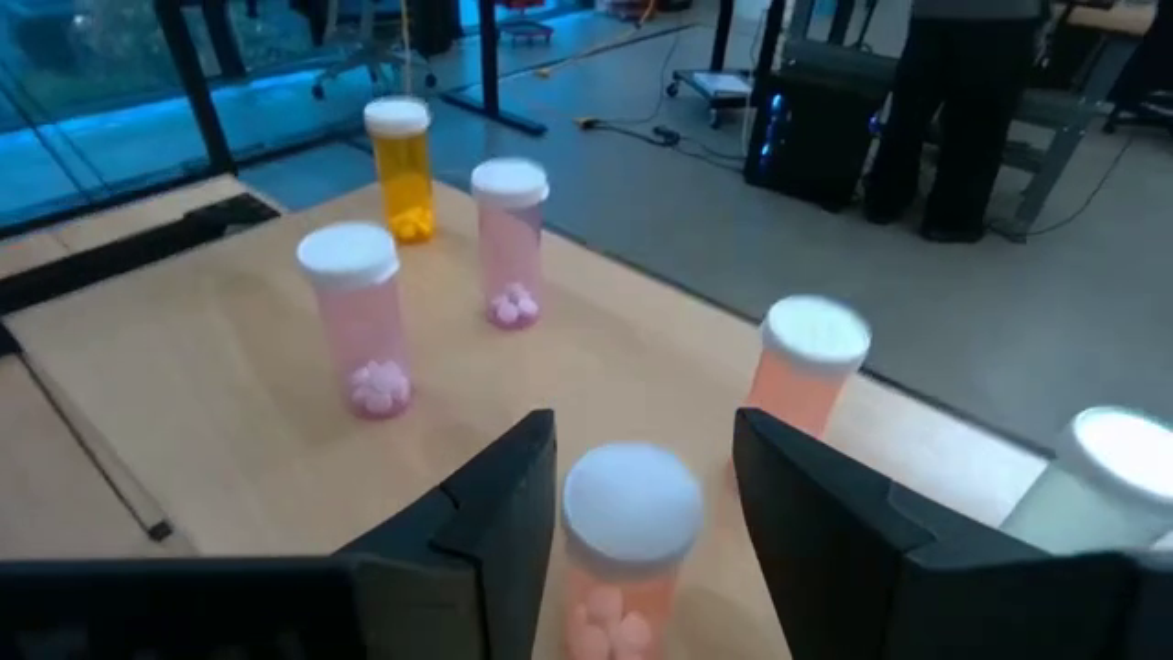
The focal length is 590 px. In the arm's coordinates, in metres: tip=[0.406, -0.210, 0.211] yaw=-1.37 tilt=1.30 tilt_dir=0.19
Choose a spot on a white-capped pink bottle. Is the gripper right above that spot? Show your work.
White-capped pink bottle: pixel (631, 552)
Going straight down, the gripper lands at: (651, 457)
Offset right in the picture ≈ -0.004 m
Offset up in the picture ≈ -0.020 m
Picture right, in the arm's axes = (cos(yaw), sin(yaw)) = (cos(-1.37), sin(-1.37)) = (0.199, -0.980)
Picture up, in the arm's axes = (-sin(yaw), cos(yaw)) = (0.980, 0.199)
Move = offset right × picture right + offset up × picture up = -0.004 × (0.199, -0.980) + (-0.020) × (0.980, 0.199) = (-0.020, 0.000) m
Goal = tip + move = (0.406, -0.210) + (-0.020, 0.000) = (0.386, -0.210) m
Distance to move = √((-0.020)² + 0.000²) = 0.02000 m
Lined up (within 0.02 m)? 0.02000 ≥ 0.02, so no
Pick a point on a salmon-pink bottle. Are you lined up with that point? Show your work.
Salmon-pink bottle: pixel (807, 376)
Going straight down, the gripper lands at: (651, 457)
Offset right in the picture ≈ 0.041 m
Offset up in the picture ≈ 0.032 m
Picture right, in the arm's axes = (cos(yaw), sin(yaw)) = (cos(-1.37), sin(-1.37)) = (0.199, -0.980)
Picture up, in the arm's axes = (-sin(yaw), cos(yaw)) = (0.980, 0.199)
Move = offset right × picture right + offset up × picture up = 0.041 × (0.199, -0.980) + 0.032 × (0.980, 0.199) = (0.040, -0.034) m
Goal = tip + move = (0.406, -0.210) + (0.040, -0.034) = (0.446, -0.244) m
Distance to move = √(0.040² + (-0.034)²) = 0.052 m
Lined up (within 0.02 m)? 0.052 ≥ 0.02, so no
